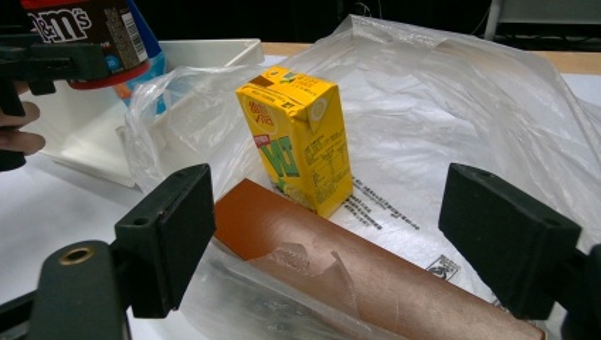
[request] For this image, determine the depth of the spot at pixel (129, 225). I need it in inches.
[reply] about 2.5 inches
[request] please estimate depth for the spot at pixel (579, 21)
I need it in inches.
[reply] about 48.5 inches
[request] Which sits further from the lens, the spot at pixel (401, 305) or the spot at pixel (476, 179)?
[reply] the spot at pixel (401, 305)
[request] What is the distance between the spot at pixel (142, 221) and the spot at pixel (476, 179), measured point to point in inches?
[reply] about 3.3 inches
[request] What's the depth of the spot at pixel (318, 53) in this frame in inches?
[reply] about 9.4 inches
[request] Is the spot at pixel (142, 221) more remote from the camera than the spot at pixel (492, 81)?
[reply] no
